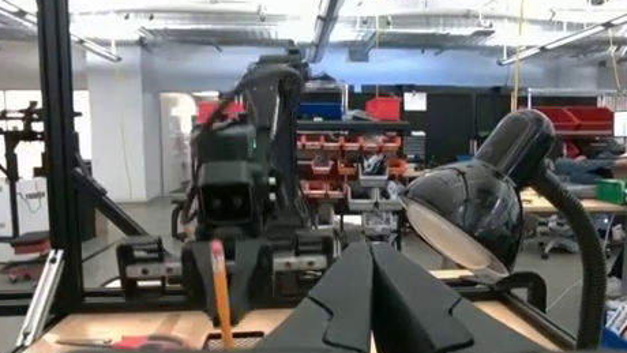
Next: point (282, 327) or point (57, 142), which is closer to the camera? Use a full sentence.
Of point (282, 327) and point (57, 142), the one in front from the camera's view is point (282, 327).
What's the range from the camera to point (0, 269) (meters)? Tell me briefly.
The image puts point (0, 269) at a depth of 3.36 m.
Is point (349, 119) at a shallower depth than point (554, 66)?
yes
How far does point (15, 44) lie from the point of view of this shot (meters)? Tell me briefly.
The camera is separated from point (15, 44) by 4.46 m.
